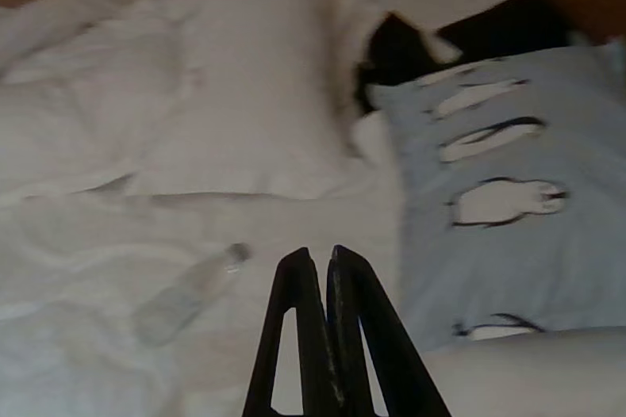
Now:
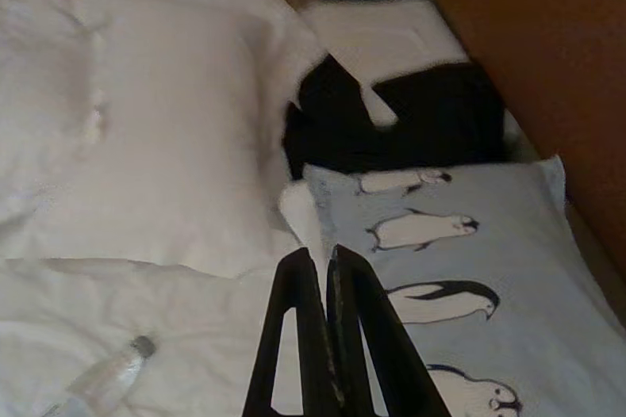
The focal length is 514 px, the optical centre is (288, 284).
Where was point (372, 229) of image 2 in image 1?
[430, 110]
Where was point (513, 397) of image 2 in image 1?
[560, 189]
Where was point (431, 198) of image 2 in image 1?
[483, 75]
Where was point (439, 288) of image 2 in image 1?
[490, 130]
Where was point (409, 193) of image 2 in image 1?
[463, 75]
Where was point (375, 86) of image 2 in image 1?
[439, 31]
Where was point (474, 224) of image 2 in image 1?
[524, 82]
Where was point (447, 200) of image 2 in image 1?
[499, 73]
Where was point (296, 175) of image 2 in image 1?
[367, 109]
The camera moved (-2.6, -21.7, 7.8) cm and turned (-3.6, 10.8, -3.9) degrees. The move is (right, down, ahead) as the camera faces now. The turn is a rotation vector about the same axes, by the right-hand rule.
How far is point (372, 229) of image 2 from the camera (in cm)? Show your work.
In image 1: (430, 110)
Lens distortion: small
Corrected for the turn = (430, 110) rotated by (3.6, -10.8, 3.9) degrees = (344, 87)
Parallax in y = 87 - 229 = -142 px
Pixels from centre = 87 - 284 = -197 px
Depth = (focal length * move down - pixels from centre * move ahead) / parallax = (514 * (-21.7) - (-197) * 7.8) / (-142) = (-11153.8 - (-1536.6)) / (-142) = -9617.2 / (-142) = 67.7 cm
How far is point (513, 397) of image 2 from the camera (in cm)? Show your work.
In image 1: (560, 189)
Lens distortion: small
Corrected for the turn = (560, 189) rotated by (3.6, -10.8, 3.9) degrees = (455, 178)
Parallax in y = 178 - 397 = -219 px
Pixels from centre = 178 - 284 = -106 px
Depth = (focal length * move down - pixels from centre * move ahead) / parallax = (514 * (-21.7) - (-106) * 7.8) / (-219) = (-11153.8 - (-826.8)) / (-219) = -10327 / (-219) = 47.2 cm
